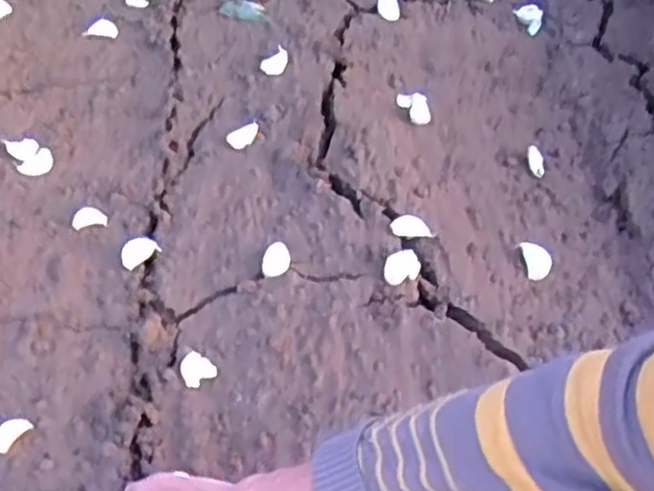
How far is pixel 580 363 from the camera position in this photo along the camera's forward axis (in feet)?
1.091

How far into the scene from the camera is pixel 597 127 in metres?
0.867

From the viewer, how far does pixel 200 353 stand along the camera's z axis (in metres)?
0.649

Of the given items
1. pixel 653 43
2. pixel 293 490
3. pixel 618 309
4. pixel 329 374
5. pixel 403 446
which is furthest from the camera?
pixel 653 43

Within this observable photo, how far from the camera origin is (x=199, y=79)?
86.8cm

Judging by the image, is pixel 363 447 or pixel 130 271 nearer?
pixel 363 447

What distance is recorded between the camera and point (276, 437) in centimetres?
60.6

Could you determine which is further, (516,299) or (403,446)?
(516,299)

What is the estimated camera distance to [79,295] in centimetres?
68.2

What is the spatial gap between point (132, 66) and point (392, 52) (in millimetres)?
307

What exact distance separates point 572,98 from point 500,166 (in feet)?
0.551

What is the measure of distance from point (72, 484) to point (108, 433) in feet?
0.148

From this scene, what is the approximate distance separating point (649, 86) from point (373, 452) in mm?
656

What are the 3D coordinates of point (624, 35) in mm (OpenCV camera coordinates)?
(361, -254, 916)

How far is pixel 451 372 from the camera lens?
64.8 cm

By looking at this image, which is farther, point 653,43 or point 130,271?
point 653,43

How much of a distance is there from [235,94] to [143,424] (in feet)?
1.308

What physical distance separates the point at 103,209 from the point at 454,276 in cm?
34.5

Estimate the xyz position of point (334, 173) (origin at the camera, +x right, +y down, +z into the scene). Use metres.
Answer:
(0.008, -0.073, 0.774)

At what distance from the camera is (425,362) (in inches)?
25.68

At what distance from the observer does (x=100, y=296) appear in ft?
2.238

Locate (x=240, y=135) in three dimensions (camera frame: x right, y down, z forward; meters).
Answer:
(-0.091, -0.116, 0.807)

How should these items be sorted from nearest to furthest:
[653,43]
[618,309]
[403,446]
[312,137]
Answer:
1. [403,446]
2. [618,309]
3. [312,137]
4. [653,43]
